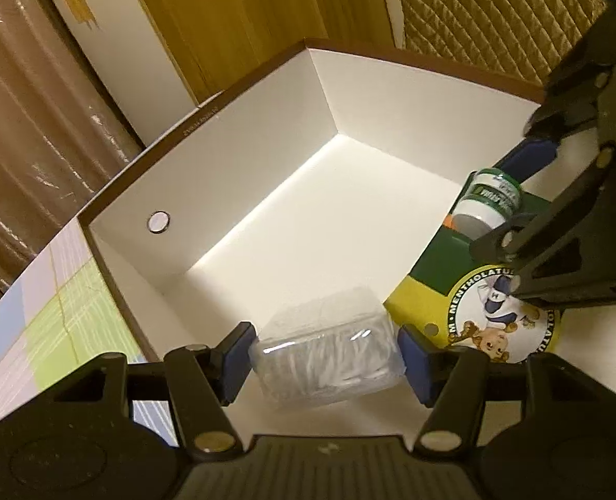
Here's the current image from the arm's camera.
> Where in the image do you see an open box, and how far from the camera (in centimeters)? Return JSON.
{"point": [378, 125], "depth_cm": 32.8}
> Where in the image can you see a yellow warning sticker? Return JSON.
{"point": null}
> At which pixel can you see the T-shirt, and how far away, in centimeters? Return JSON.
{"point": null, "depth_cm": null}
